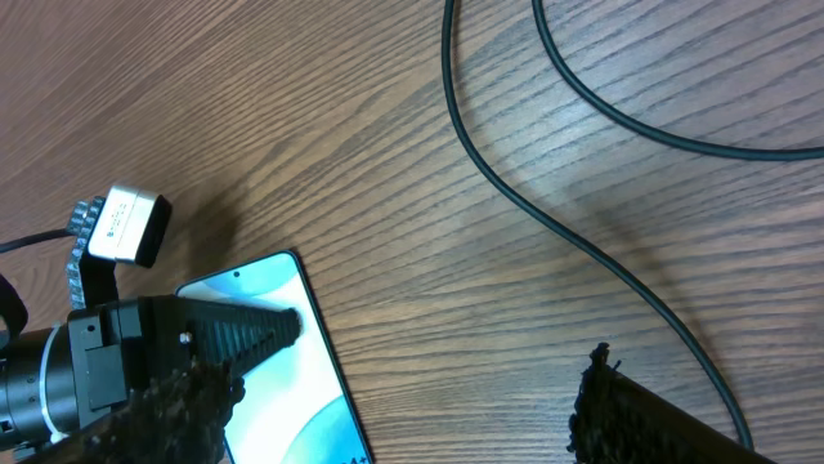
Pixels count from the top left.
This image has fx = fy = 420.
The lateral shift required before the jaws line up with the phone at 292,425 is 78 mm to the left.
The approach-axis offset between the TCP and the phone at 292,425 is 127 mm.
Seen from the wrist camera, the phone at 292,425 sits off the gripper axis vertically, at 165 mm down.
